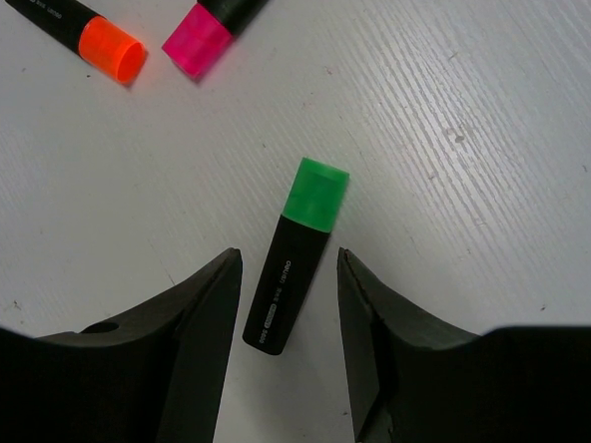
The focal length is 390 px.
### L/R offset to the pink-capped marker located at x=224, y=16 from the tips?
Centering the tool tip on the pink-capped marker located at x=224, y=16 calls for a sideways translation of 37 mm to the left.

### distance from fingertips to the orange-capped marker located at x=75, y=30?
The orange-capped marker located at x=75, y=30 sits 194 mm from the gripper's fingertips.

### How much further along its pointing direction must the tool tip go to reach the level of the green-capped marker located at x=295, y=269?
Projected onto the approach axis, the distance from the fingertips to the green-capped marker located at x=295, y=269 comes to 24 mm.

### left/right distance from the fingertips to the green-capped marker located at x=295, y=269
In the left-right direction, the green-capped marker located at x=295, y=269 is displaced from the claw by 1 mm to the right.

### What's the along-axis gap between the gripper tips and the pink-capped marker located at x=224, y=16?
The forward offset of the pink-capped marker located at x=224, y=16 from the gripper's fingertips along the tool axis is 131 mm.

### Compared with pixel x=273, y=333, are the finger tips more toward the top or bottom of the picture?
The finger tips are closer to the top edge than pixel x=273, y=333.

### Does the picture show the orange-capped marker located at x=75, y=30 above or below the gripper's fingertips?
In the picture, the orange-capped marker located at x=75, y=30 is above the gripper's fingertips.

